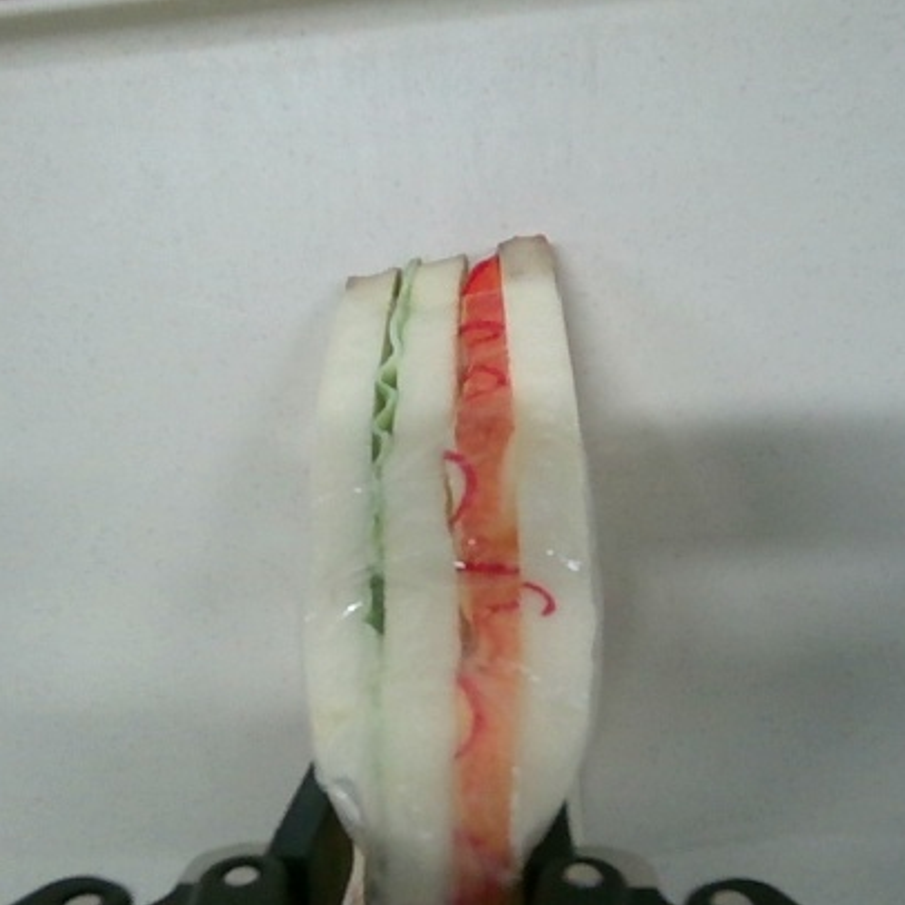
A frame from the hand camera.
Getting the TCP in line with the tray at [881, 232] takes 3.7 inches right and 4.4 inches up.
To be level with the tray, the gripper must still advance 1.6 inches.
